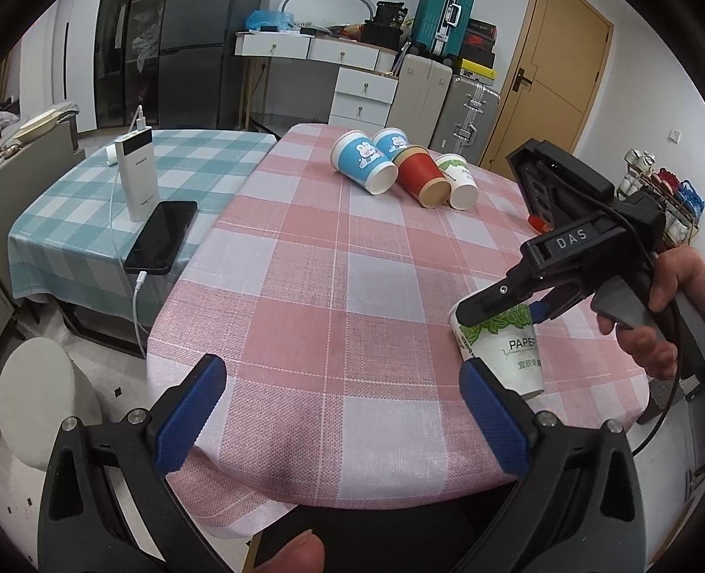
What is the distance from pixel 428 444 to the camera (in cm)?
16.9

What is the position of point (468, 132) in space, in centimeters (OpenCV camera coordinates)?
(74.3, -96.6, 147.4)

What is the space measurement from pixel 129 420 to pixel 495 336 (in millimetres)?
211

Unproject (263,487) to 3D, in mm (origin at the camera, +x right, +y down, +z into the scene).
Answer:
(-54, 125, 134)

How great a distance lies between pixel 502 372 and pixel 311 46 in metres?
1.768

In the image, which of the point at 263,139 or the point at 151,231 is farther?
the point at 263,139

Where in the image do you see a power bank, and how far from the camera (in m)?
(137, 172), 0.322 m

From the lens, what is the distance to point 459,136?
4.928ft

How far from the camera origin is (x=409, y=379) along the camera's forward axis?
204 millimetres

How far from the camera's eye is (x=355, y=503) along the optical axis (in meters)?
0.141

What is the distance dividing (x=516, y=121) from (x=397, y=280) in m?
2.508

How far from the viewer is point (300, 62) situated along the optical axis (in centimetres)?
156.2

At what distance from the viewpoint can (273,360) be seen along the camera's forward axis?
190mm

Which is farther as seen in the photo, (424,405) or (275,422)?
(424,405)

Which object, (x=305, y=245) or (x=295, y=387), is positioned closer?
(x=295, y=387)

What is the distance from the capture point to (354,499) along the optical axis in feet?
0.461

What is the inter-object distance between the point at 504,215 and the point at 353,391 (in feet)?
1.535

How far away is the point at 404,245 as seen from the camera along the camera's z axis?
1.061 feet
